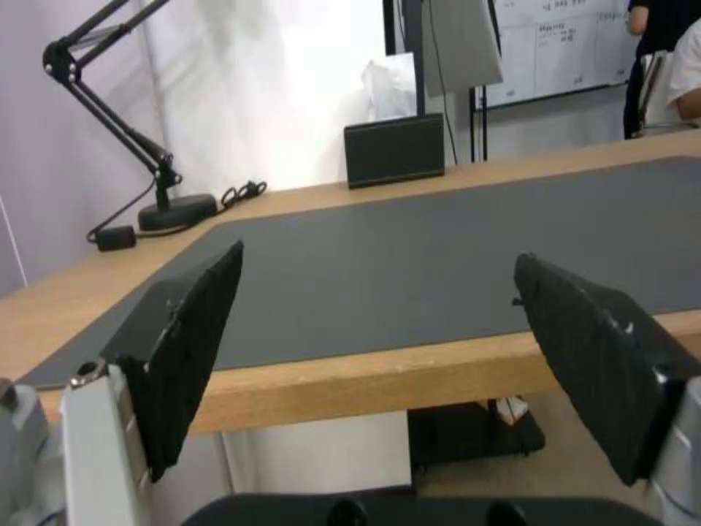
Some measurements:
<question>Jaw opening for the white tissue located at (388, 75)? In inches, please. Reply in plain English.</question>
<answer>The true width of the white tissue located at (388, 75) is 4.1 inches.</answer>
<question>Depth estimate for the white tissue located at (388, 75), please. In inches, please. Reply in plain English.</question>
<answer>The distance between the lens and the white tissue located at (388, 75) is 29.4 inches.</answer>
